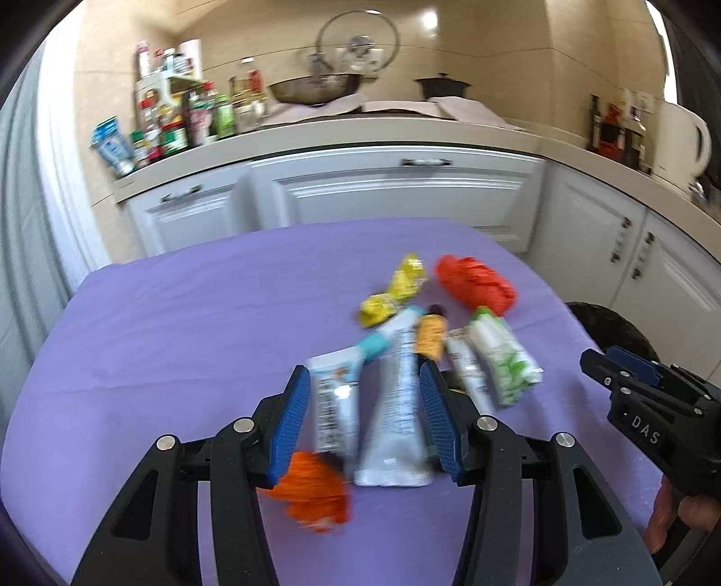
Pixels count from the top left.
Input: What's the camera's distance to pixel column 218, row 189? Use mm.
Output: Around 552 millimeters.
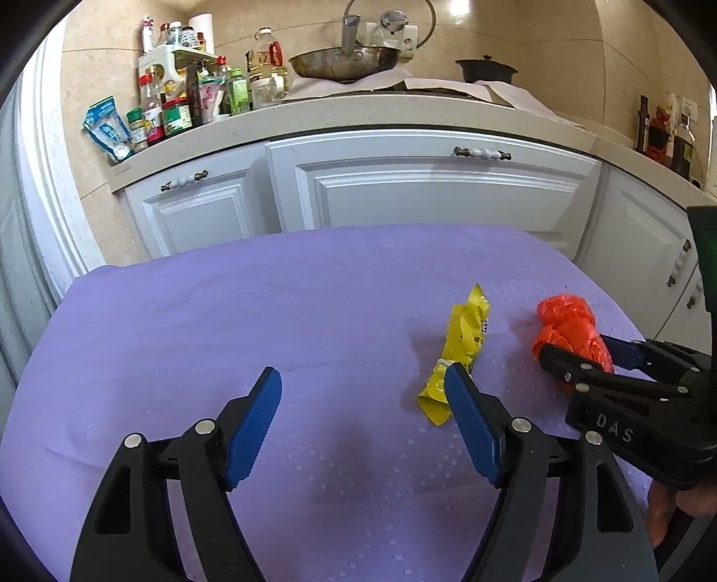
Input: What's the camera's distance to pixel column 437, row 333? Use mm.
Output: Around 197 millimeters.
